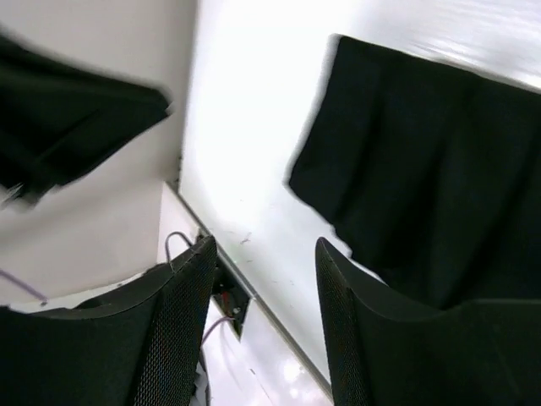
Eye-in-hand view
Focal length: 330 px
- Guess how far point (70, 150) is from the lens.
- 199 millimeters.
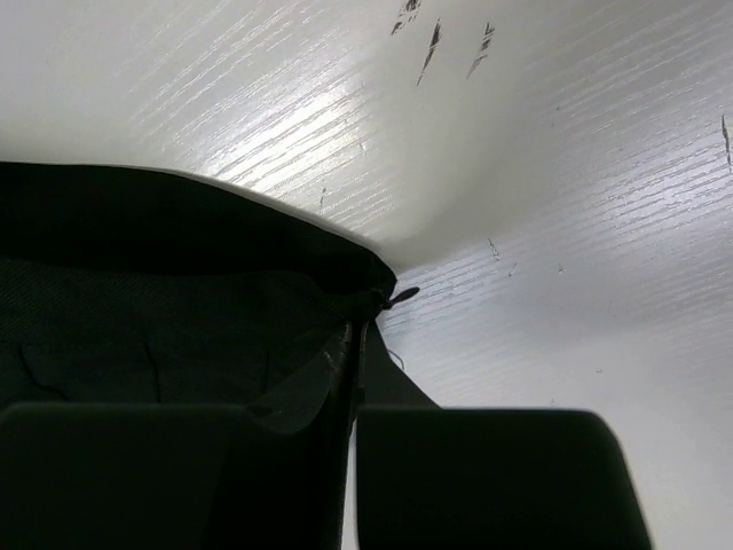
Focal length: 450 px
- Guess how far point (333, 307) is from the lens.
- 173 millimeters.
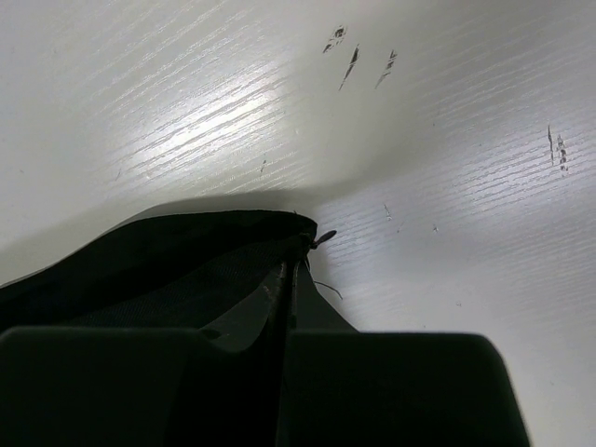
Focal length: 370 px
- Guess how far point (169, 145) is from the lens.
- 161 millimeters.
